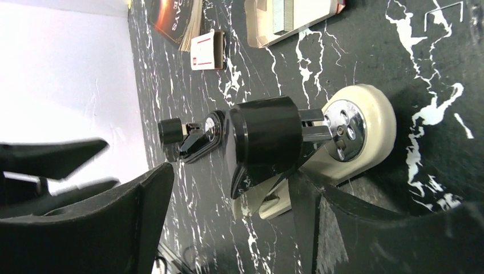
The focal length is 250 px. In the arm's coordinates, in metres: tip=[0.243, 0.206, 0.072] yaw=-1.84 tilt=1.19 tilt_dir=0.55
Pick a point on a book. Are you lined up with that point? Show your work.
Book: pixel (175, 14)
Going straight down, the gripper lands at: (305, 156)
Offset right in the image ≈ -0.243 m
Offset up in the image ≈ 0.154 m
Image right, in the arm's axes = (cos(yaw), sin(yaw)) = (cos(-1.84), sin(-1.84)) = (-0.266, -0.964)
Image up, in the arm's axes = (-sin(yaw), cos(yaw)) = (0.964, -0.266)
Move = offset right × image right + offset up × image up = -0.243 × (-0.266, -0.964) + 0.154 × (0.964, -0.266) = (0.213, 0.193) m
New position = tip + move = (0.243, 0.206) + (0.213, 0.193) = (0.456, 0.399) m
Distance to move = √(0.213² + 0.193²) = 0.287 m
Lined up (within 0.02 m)? 0.287 ≥ 0.02, so no
